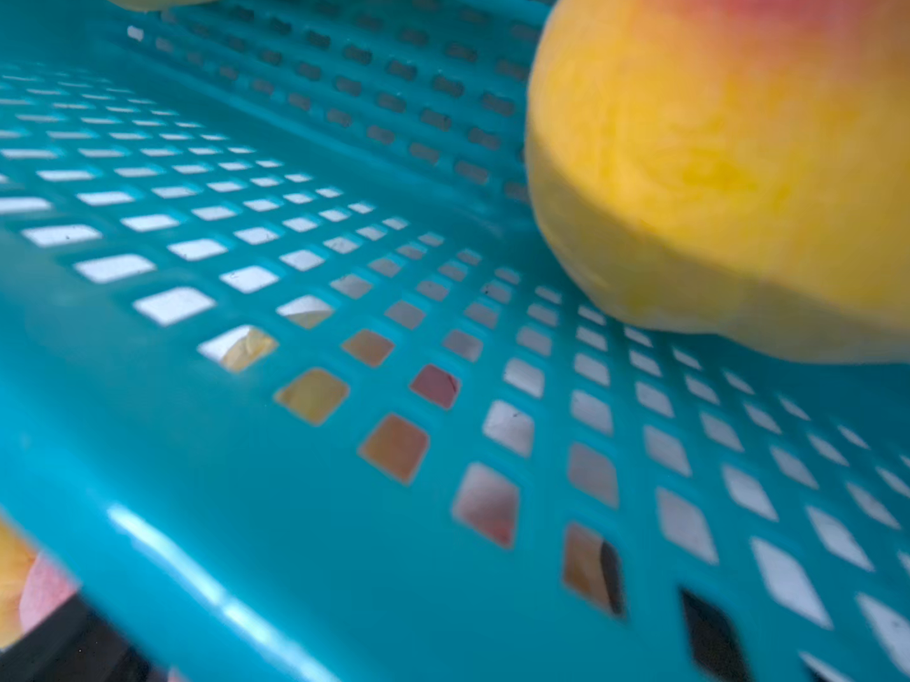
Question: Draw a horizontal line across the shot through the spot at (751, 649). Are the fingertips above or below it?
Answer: above

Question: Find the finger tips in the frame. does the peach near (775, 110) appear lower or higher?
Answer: higher

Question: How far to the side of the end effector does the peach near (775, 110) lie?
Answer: right by 1.9in

